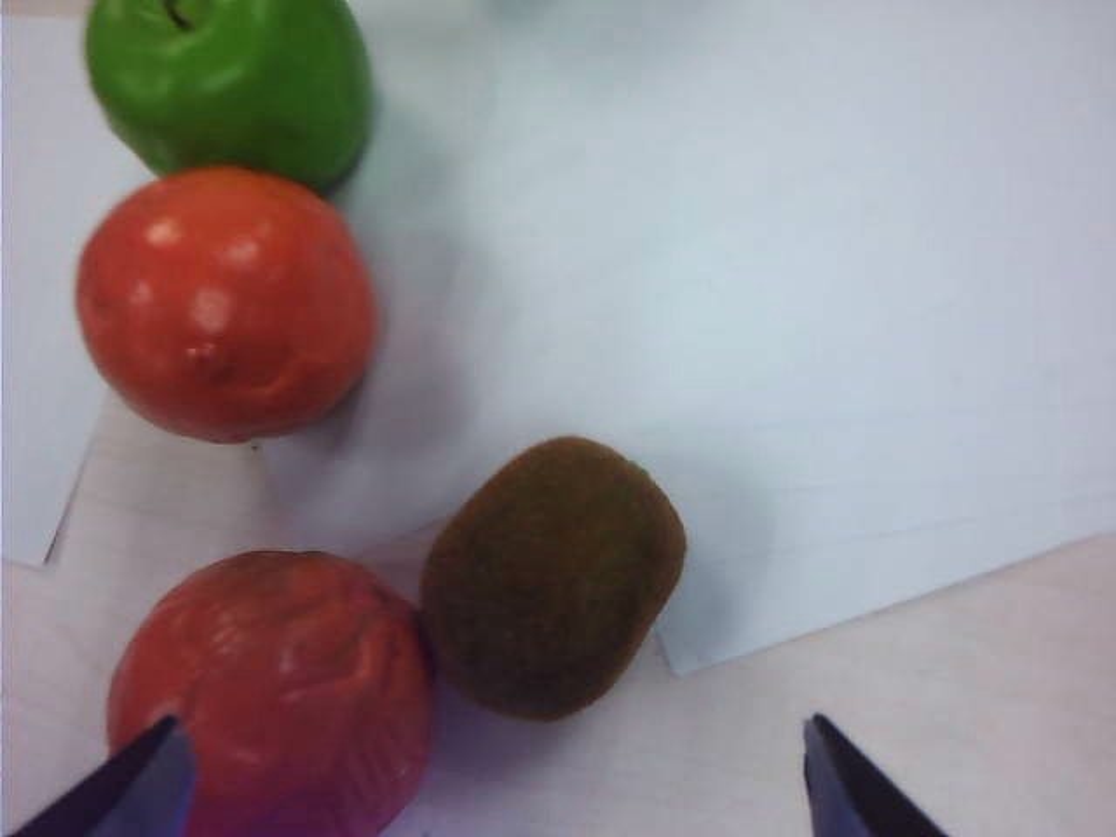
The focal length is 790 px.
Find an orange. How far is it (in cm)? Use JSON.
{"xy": [271, 687], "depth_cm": 17.0}
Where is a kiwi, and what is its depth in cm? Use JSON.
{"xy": [553, 576], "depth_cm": 18.3}
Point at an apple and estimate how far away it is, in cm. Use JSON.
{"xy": [236, 79], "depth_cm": 21.6}
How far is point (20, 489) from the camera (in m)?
0.279
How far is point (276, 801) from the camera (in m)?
0.167
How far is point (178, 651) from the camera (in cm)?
17.6
